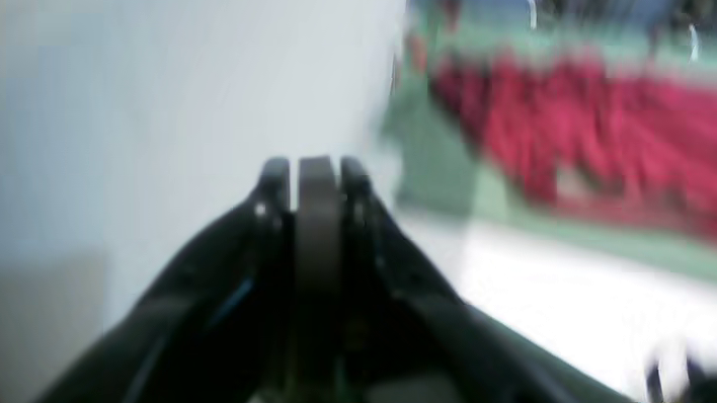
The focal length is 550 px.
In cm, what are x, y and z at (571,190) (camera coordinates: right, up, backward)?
(29.0, 1.4, -78.8)

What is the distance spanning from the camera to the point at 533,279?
2.217ft

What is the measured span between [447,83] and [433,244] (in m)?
0.363

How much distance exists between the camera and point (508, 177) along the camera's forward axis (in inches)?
31.54

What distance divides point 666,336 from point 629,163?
0.303 meters

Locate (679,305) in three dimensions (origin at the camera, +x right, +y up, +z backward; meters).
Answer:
(0.360, -0.118, -0.651)

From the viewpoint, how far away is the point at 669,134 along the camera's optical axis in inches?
35.85

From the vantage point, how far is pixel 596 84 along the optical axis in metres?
1.007

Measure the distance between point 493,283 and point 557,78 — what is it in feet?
1.638

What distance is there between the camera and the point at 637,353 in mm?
602

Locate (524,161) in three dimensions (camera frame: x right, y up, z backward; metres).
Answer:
(0.237, 0.057, -0.828)

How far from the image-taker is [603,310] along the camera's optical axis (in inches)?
25.27

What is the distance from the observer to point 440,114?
3.032 ft

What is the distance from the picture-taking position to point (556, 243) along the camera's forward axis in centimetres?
72.2

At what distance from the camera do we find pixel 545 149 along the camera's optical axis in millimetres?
852

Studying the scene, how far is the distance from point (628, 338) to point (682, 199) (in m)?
0.271
